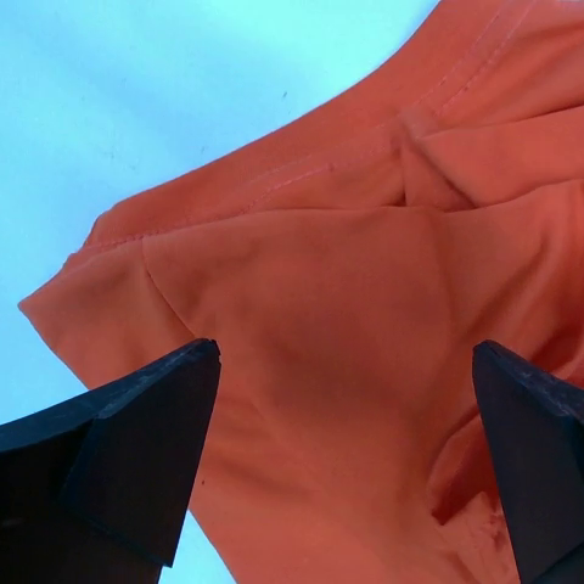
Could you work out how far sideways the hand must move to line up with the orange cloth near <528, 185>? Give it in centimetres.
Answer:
Something like 6.5 centimetres right.
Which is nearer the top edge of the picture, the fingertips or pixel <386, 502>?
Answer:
The fingertips are closer to the top edge than pixel <386, 502>.
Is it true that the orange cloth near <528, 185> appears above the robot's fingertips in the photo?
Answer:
Yes.
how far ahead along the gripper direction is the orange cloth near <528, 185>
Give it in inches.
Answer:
The orange cloth near <528, 185>: 2.2 inches.
